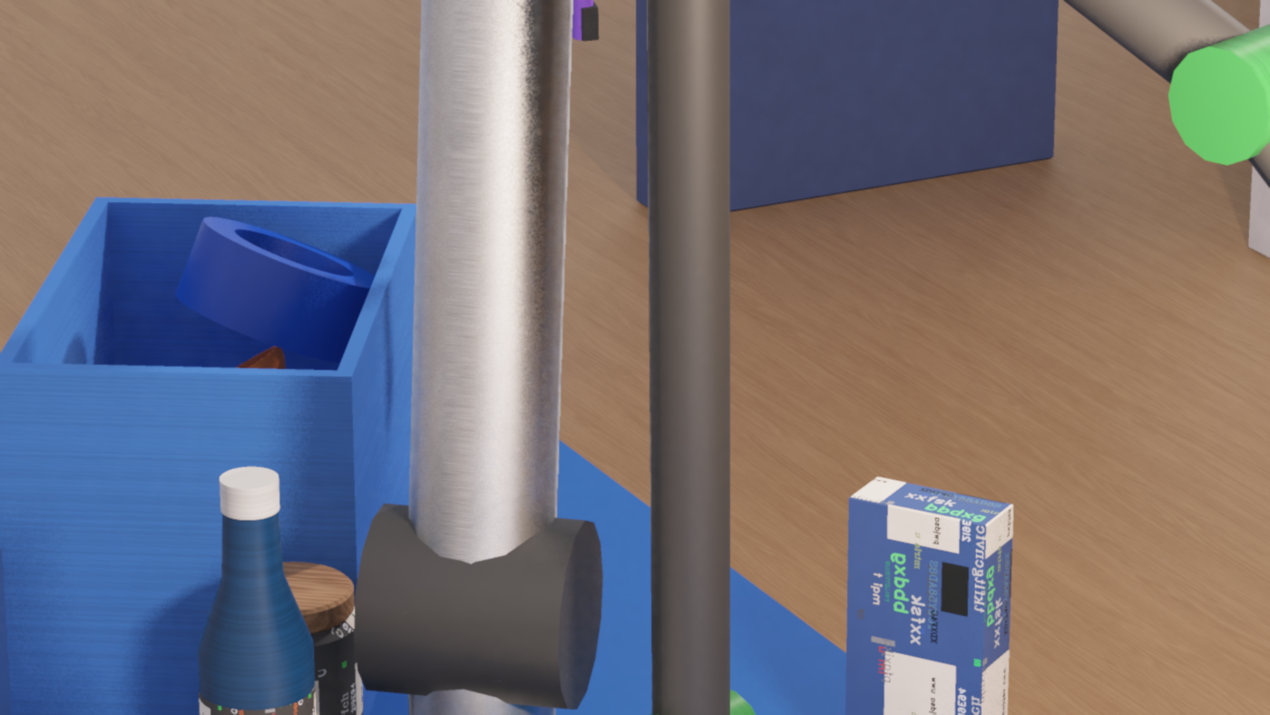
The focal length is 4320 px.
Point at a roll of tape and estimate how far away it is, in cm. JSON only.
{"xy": [274, 288], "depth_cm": 252.9}
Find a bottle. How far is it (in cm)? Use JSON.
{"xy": [254, 612], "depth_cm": 220.2}
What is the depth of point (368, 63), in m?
6.29
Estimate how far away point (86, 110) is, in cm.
607.7
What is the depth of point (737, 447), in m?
4.86
